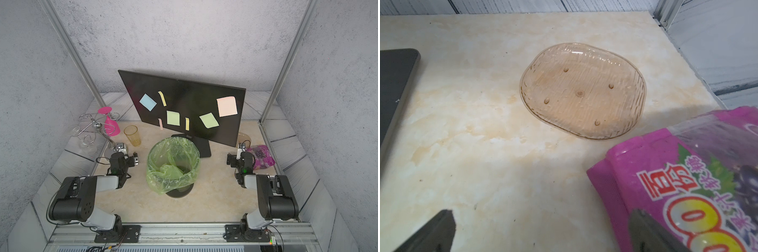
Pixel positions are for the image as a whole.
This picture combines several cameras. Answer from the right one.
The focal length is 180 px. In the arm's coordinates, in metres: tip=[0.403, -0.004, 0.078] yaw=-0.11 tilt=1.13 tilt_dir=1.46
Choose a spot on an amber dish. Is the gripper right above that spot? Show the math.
Amber dish: pixel (582, 90)
Spot straight below the gripper: (543, 225)
Gap right in the picture: about 0.049 m
Gap up in the picture: about 0.139 m
Picture right, in the arm's axes = (cos(yaw), sin(yaw)) = (cos(-0.11), sin(-0.11)) = (0.994, -0.110)
Picture up, in the arm's axes = (-sin(yaw), cos(yaw)) = (0.110, 0.994)
Move = gap right * picture right + gap up * picture up = 0.049 * (0.994, -0.110) + 0.139 * (0.110, 0.994) = (0.064, 0.133) m
Goal = tip + move = (0.403, -0.004) + (0.064, 0.133) = (0.467, 0.129) m
Distance to move = sqrt(0.064^2 + 0.133^2) = 0.148 m
Lined up (within 0.02 m)? 0.148 >= 0.02, so no
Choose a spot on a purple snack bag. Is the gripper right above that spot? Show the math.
Purple snack bag: pixel (707, 175)
Spot straight below the gripper: (543, 225)
Gap right in the picture: about 0.106 m
Gap up in the picture: about 0.022 m
Picture right, in the arm's axes = (cos(yaw), sin(yaw)) = (cos(-0.11), sin(-0.11)) = (0.994, -0.110)
Picture up, in the arm's axes = (-sin(yaw), cos(yaw)) = (0.110, 0.994)
Move = gap right * picture right + gap up * picture up = 0.106 * (0.994, -0.110) + 0.022 * (0.110, 0.994) = (0.108, 0.010) m
Goal = tip + move = (0.403, -0.004) + (0.108, 0.010) = (0.511, 0.006) m
Distance to move = sqrt(0.108^2 + 0.010^2) = 0.108 m
Lined up (within 0.02 m)? 0.108 >= 0.02, so no
